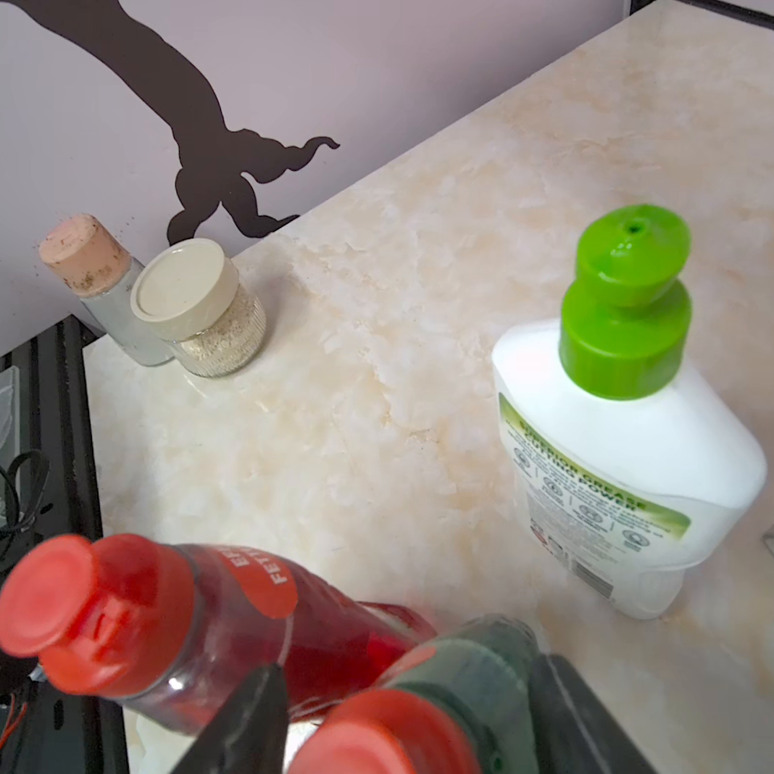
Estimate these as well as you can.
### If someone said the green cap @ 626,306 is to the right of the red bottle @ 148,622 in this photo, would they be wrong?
no

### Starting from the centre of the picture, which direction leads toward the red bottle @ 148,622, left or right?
left

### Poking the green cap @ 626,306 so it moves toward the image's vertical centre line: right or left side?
right

